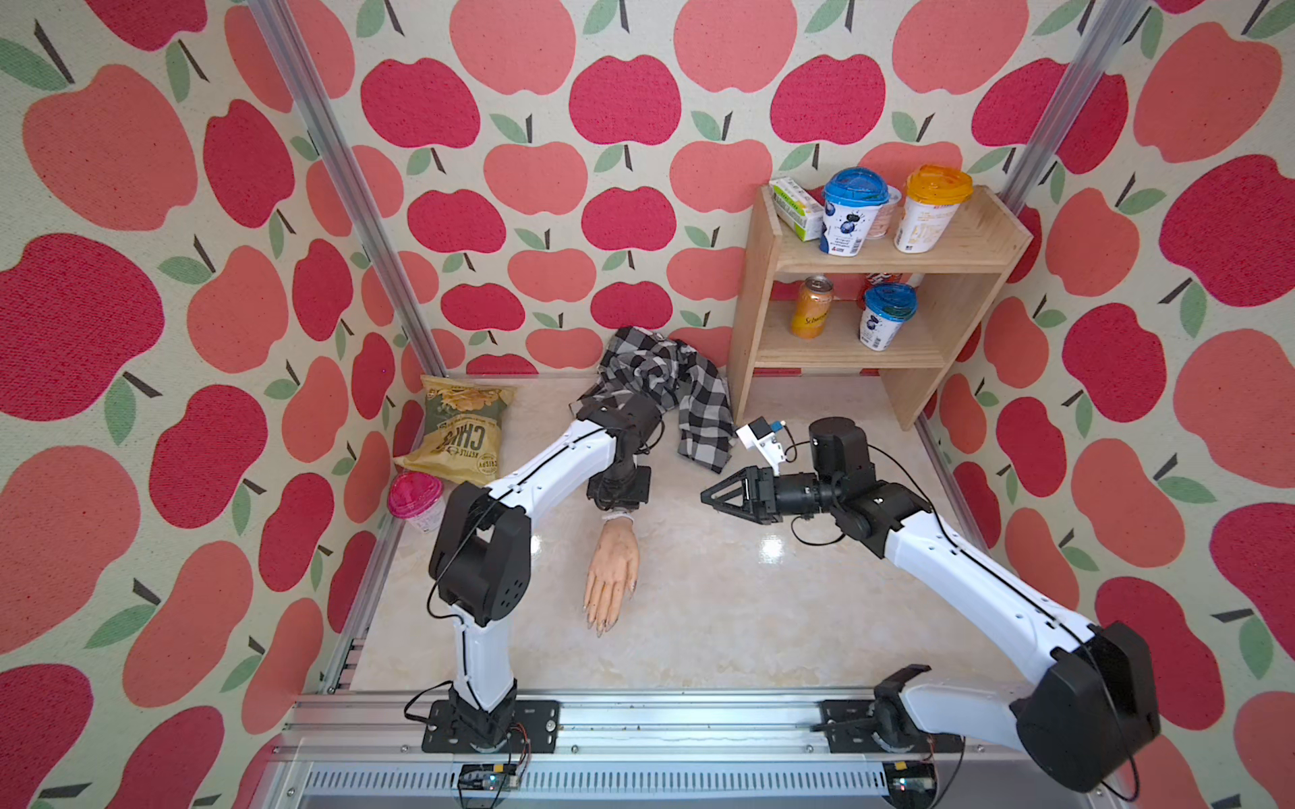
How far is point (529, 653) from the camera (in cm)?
83.2
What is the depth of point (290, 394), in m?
0.75
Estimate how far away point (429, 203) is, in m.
0.94
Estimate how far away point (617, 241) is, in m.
1.01
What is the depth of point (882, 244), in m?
0.84
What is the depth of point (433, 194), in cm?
92.6
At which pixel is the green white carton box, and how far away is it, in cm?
(798, 210), 83.4 cm
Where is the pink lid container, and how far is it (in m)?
(410, 493), 0.907 m
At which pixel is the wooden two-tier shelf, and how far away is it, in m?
(795, 305), 0.966 m
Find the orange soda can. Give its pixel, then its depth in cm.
(813, 302), 93.1 cm
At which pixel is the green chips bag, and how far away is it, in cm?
(461, 439), 101.6 cm
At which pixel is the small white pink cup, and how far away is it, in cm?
(880, 230), 84.0 cm
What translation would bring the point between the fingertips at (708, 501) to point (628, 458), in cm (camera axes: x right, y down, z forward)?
-11.6, -6.6, -3.4
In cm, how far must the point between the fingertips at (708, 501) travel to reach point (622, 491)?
14.2
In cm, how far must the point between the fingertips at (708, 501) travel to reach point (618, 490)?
14.7
